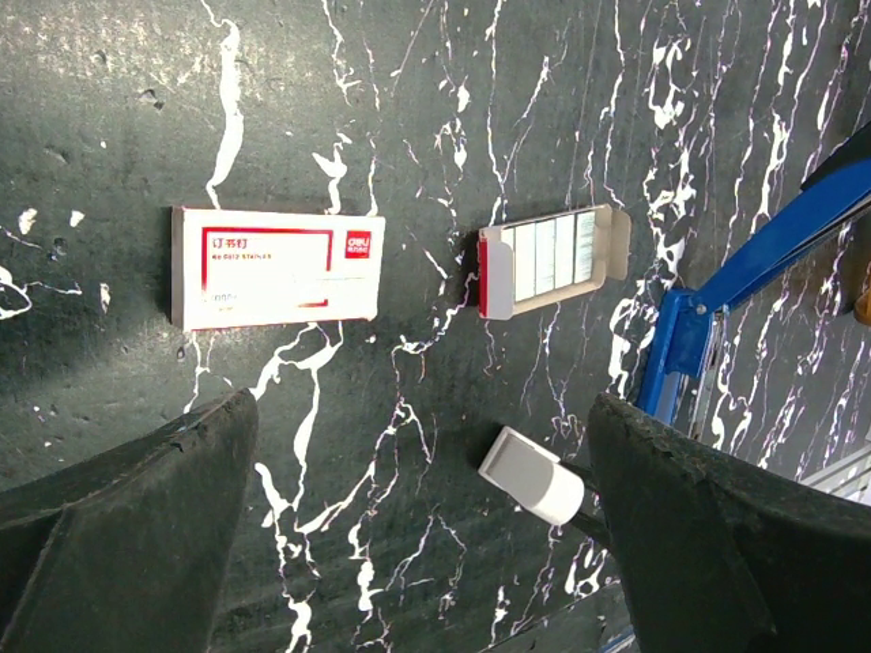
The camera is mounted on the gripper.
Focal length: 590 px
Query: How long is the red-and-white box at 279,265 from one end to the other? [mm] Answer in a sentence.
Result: The estimate for the length of the red-and-white box at 279,265 is 69 mm.
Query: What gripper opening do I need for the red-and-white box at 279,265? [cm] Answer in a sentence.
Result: Edge to edge, the red-and-white box at 279,265 spans 3.6 cm.
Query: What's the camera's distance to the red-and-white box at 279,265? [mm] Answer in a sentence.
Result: From the viewpoint of this photo, the red-and-white box at 279,265 is 190 mm away.
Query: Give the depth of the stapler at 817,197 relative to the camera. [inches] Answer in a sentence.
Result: The distance from the camera to the stapler at 817,197 is 11.3 in.
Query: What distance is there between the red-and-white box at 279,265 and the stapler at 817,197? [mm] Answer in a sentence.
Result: The straight-line distance between the red-and-white box at 279,265 and the stapler at 817,197 is 262 mm.
